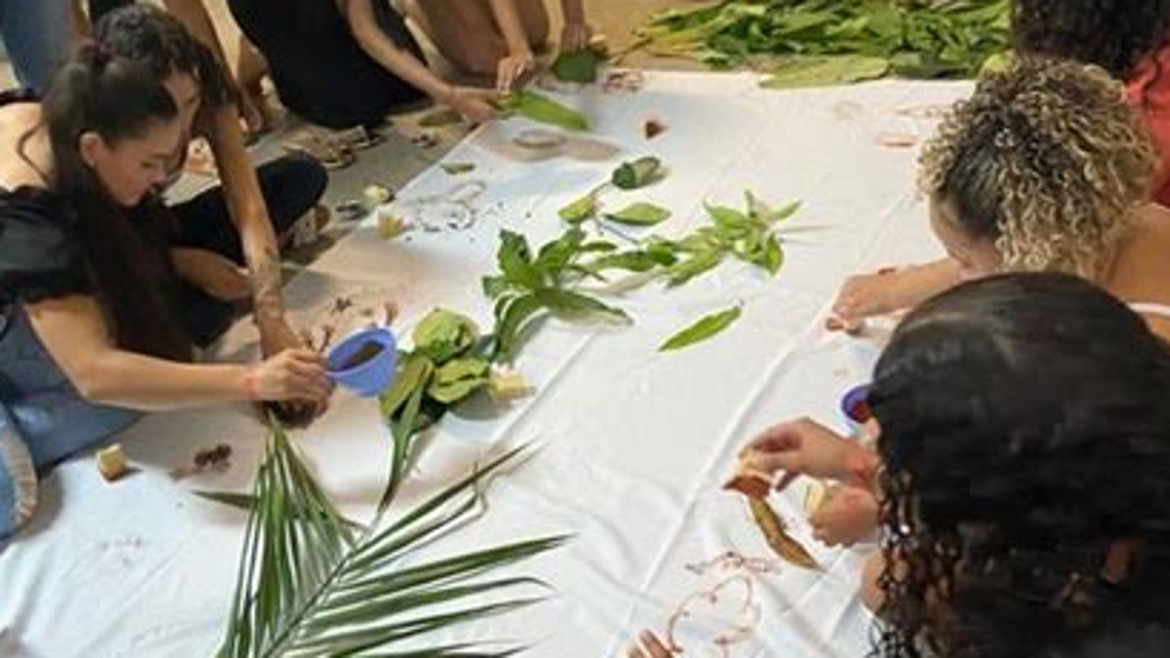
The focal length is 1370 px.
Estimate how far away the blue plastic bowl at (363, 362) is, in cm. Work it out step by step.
Opposite edges: (326, 361), (399, 361)
Real size ≈ 13.0 cm
Apparent size = 399 − 326 = 73 px
Depth = focal length × real size ÷ apparent size = 1370 × 13.0 ÷ 73 = 244.0 cm
